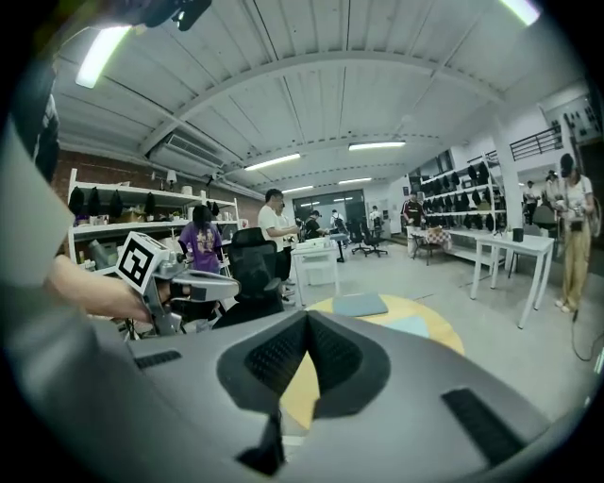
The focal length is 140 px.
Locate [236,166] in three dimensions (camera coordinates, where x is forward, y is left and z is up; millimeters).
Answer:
(3050, 1741, 1798)

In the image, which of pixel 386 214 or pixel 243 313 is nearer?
pixel 243 313

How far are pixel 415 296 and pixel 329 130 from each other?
3199 millimetres

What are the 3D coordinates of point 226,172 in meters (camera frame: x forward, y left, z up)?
(3.017, 1.968, 1.655)

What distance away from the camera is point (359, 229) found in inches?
166.38

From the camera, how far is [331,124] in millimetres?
2172

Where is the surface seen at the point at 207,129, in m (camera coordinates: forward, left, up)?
(1.694, 1.646, 1.809)

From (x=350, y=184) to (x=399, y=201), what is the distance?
7.480 feet

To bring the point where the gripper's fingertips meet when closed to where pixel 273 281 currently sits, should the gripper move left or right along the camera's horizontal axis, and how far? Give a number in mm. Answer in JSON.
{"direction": "left", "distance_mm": 244}

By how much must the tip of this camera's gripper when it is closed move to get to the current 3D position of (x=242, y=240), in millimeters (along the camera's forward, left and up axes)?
(1193, 623, 49)

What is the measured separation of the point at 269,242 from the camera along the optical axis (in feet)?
4.358

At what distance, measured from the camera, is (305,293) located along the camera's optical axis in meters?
2.291

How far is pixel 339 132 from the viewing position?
8.072 feet

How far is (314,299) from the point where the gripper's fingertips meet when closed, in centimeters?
215.2

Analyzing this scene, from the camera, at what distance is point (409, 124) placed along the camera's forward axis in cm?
203.9

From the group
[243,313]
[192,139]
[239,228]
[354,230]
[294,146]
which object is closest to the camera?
[243,313]

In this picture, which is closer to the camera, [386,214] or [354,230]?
[354,230]

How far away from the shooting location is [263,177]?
425.3 cm

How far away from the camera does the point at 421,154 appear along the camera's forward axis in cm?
326.3

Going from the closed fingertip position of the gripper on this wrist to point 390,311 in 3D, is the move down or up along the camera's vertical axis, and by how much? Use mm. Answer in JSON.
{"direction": "down", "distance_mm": 233}

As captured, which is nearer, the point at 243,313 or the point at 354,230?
the point at 243,313

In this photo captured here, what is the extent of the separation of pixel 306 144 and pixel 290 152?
1.286 feet

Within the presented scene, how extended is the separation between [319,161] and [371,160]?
1714 millimetres

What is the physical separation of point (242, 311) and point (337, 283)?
1204mm

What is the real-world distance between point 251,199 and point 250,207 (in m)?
0.316

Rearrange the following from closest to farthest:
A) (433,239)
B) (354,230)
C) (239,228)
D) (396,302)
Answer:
(396,302)
(433,239)
(239,228)
(354,230)

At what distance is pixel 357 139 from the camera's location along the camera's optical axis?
2.660m
